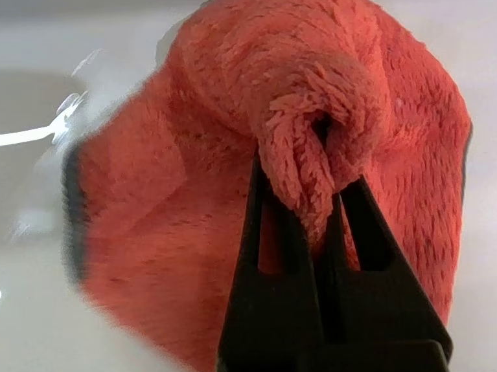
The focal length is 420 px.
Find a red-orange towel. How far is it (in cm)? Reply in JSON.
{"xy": [168, 165], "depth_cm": 13.6}
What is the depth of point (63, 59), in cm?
13.8
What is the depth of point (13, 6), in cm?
13.5
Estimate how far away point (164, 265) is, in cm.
13.7
